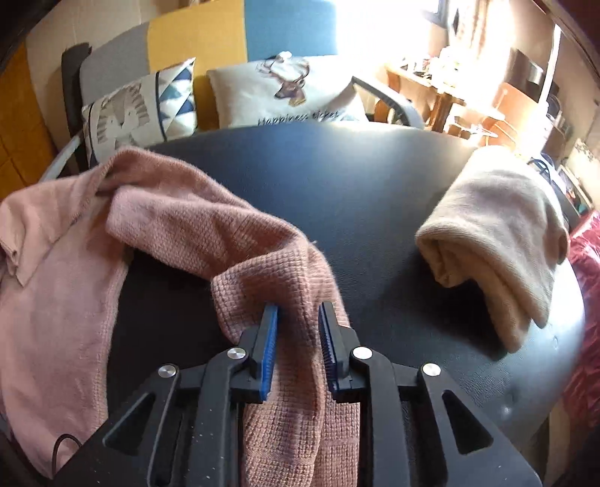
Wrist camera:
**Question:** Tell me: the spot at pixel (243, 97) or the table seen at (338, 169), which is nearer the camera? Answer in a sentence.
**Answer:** When the spot at pixel (243, 97) and the table seen at (338, 169) are compared by distance to the camera, the closer is the table seen at (338, 169).

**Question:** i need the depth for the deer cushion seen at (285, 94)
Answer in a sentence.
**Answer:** From where the picture was taken, the deer cushion seen at (285, 94) is about 600 millimetres away.

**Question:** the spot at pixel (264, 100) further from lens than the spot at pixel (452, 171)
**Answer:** yep

